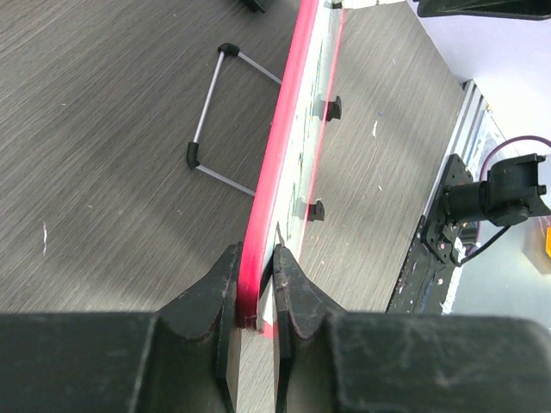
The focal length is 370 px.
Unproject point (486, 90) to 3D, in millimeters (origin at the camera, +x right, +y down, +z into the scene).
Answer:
(438, -240, 786)

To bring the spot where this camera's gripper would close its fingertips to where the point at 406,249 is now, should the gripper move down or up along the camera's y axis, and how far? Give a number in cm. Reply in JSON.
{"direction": "down", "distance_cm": 4.5}

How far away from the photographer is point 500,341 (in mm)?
34

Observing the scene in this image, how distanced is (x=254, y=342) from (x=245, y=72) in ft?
0.972

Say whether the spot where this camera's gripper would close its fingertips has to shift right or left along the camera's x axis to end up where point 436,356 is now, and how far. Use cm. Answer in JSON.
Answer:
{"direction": "right", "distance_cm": 2.3}

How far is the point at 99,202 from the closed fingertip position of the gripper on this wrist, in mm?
215

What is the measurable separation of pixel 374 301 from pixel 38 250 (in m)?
0.394

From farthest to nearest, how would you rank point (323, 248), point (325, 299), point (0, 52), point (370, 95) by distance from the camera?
point (370, 95), point (323, 248), point (0, 52), point (325, 299)

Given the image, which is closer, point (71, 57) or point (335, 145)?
point (71, 57)

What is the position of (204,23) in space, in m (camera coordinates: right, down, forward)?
(-0.078, -0.200, 0.403)

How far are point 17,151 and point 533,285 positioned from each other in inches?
36.53

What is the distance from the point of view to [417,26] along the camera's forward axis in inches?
26.85

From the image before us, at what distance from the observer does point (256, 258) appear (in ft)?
0.383

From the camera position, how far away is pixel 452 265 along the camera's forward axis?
0.613m

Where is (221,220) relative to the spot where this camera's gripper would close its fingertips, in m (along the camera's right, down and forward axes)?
(-0.047, -0.004, 0.229)

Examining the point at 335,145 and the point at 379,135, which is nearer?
the point at 335,145

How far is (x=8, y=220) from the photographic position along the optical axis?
0.268m

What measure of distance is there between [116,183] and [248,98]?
0.181 meters

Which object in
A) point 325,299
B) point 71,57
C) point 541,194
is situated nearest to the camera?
point 325,299

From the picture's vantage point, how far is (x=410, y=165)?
23.48 inches

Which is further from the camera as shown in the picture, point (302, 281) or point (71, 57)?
point (71, 57)

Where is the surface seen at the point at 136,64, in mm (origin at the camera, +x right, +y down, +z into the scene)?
(-133, -136, 349)

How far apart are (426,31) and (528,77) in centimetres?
21.5

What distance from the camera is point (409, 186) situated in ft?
1.920

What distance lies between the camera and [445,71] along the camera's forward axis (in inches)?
28.32

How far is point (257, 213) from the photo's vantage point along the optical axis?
12.0cm

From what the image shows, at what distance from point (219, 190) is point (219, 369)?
0.316m
